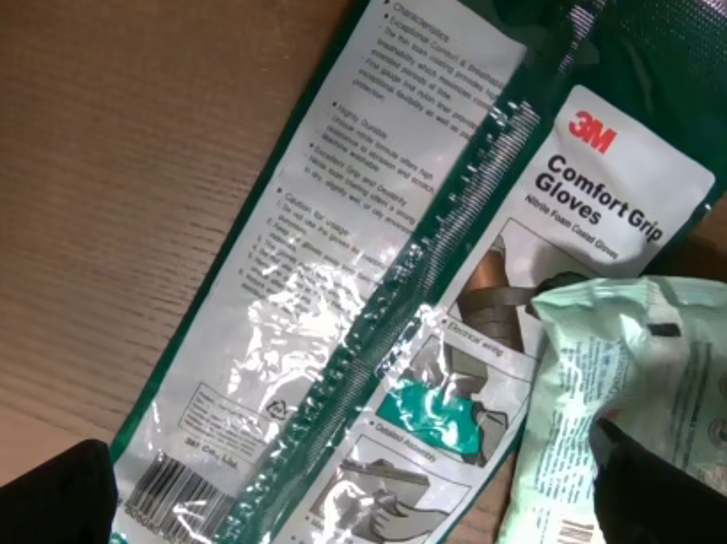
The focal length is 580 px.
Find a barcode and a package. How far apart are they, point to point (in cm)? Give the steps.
Barcode: at (176, 502), depth ≈ 24.0 cm
Package: at (550, 94), depth ≈ 18.4 cm
Offset across the image ≈ 20.6 cm
Depth offset = 24.0 - 18.4 = 5.6 cm
Distance = sqrt(offset across the image^2 + depth offset^2) = sqrt(20.6^2 + 5.6^2) = 21.3 cm
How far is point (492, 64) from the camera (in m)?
0.18
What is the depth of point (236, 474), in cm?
23.4
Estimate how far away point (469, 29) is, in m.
0.18
